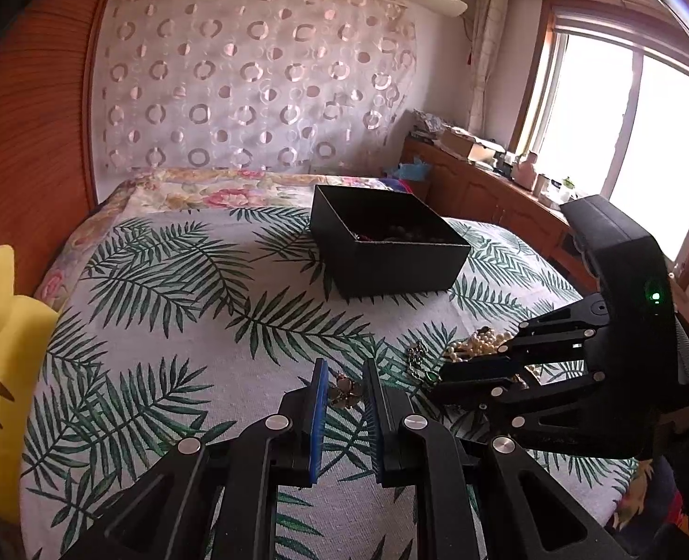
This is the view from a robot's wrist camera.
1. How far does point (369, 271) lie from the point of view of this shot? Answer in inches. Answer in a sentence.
From the lens, point (369, 271) is about 9 inches away.
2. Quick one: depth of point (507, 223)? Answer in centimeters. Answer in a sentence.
The camera is separated from point (507, 223) by 138 centimeters.
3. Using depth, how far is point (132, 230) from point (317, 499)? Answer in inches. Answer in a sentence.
Measured in 3D, the distance from point (132, 230) to point (317, 499) is 13 inches.
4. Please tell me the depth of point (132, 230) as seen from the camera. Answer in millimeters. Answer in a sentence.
From the viewpoint of this photo, point (132, 230) is 276 millimeters away.
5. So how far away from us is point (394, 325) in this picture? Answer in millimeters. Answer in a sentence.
The depth of point (394, 325) is 235 millimeters.
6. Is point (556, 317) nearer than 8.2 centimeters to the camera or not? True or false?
False
